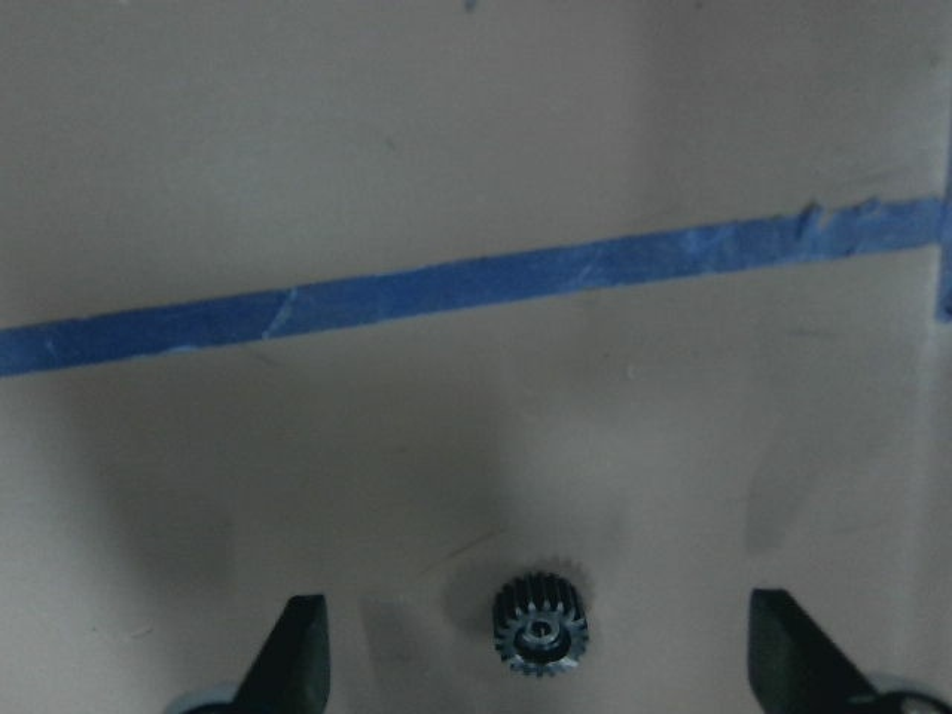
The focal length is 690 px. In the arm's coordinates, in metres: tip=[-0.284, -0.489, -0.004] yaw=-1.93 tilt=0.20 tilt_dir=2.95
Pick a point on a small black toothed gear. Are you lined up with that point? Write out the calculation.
Small black toothed gear: at (540, 625)
Spot straight below the gripper: (533, 607)
Error right in the picture ≈ 0.001 m
Error up in the picture ≈ -0.005 m
Picture right, in the arm's axes = (cos(yaw), sin(yaw)) = (cos(-1.93), sin(-1.93)) = (-0.352, -0.936)
Picture up, in the arm's axes = (-sin(yaw), cos(yaw)) = (0.936, -0.352)
Move = error right × picture right + error up × picture up = 0.001 × (-0.352, -0.936) + (-0.005) × (0.936, -0.352) = (-0.005, 0.001) m
New position = tip + move = (-0.284, -0.489) + (-0.005, 0.001) = (-0.289, -0.488) m
Distance to move = √((-0.005)² + 0.001²) = 0.005 m
Lined up (within 0.02 m)? 0.005 < 0.02, so yes
